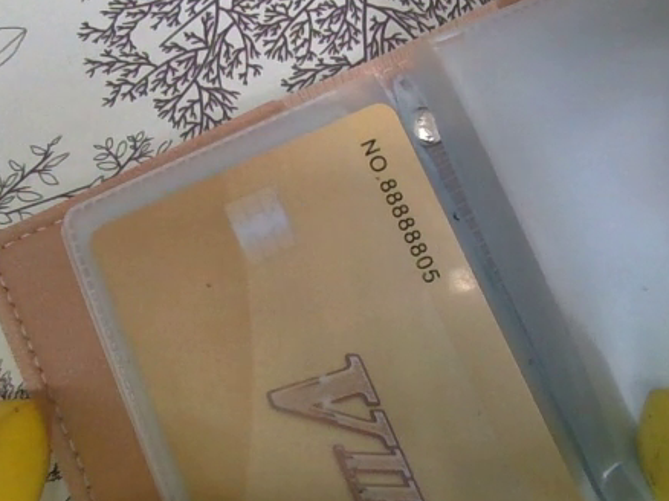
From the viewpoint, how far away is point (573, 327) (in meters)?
0.098

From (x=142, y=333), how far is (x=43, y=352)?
1.8 cm

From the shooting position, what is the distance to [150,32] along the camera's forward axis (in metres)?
0.109

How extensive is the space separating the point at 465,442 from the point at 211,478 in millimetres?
39

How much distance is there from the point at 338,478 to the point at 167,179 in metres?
0.054

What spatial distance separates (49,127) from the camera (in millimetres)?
108

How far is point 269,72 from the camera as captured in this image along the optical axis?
4.26 inches

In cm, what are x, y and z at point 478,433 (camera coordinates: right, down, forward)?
(2.2, 2.8, 9.3)

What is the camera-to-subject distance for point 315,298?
0.310ft

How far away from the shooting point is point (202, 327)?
0.094m

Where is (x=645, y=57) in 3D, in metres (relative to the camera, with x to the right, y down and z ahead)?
(0.054, -0.034, 0.101)

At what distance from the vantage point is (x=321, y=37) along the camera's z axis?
10.9 centimetres

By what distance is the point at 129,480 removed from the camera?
0.095m

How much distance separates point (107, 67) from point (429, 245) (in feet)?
0.223

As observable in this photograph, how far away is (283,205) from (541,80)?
0.162 feet

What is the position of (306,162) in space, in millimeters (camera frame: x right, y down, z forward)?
(-5, -14, 96)

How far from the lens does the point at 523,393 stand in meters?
0.094

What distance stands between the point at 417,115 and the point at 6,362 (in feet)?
0.274
